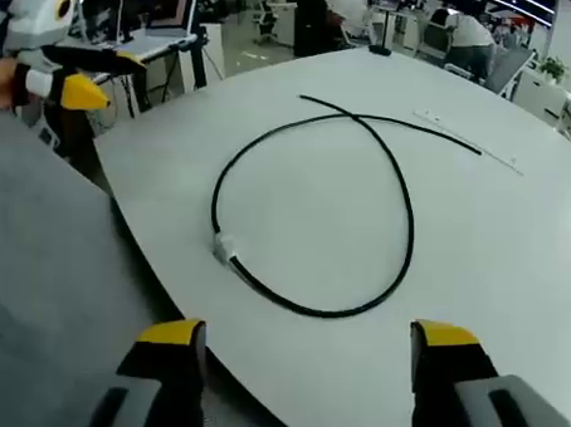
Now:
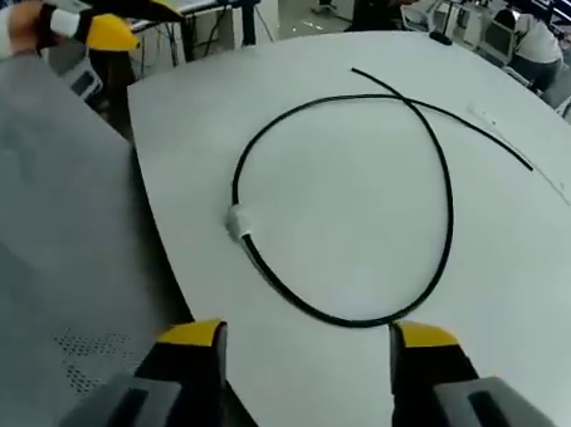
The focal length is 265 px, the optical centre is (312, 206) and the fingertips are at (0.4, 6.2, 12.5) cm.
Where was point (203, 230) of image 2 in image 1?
[193, 260]
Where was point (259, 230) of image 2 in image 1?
[243, 251]
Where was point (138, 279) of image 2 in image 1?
[138, 316]
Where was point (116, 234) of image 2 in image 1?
[113, 277]
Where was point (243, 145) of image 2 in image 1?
[214, 179]
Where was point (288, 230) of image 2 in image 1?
[268, 247]
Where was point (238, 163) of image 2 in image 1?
[213, 196]
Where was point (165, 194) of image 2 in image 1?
[152, 235]
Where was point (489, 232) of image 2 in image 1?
[448, 218]
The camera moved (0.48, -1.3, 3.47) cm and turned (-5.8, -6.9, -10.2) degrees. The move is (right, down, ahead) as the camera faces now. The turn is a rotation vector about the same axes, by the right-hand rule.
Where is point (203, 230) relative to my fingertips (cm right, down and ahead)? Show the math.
In image 1: (193, 260)
Lens distortion: too large to triangulate
Depth ≈ 24.6 cm
Right of the camera ≈ -10.8 cm
Down from the camera ≈ 2.4 cm
From the fingertips = (right, down, depth) − fingertips = (-10.8, 2.4, 24.6) − (0.4, 6.2, 12.5) = (-11.2, -3.8, 12.1) cm
Is that point where the fingertips would close? no
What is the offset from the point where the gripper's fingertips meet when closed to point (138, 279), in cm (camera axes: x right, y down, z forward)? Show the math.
In image 1: (138, 316)
Lens distortion: too large to triangulate
Depth ≈ 21.7 cm
Right of the camera ≈ -17.3 cm
Down from the camera ≈ 7.3 cm
From the fingertips = (right, down, depth) − fingertips = (-17.3, 7.3, 21.7) − (0.4, 6.2, 12.5) = (-17.7, 1.1, 9.2) cm
Is that point where the fingertips would close? no
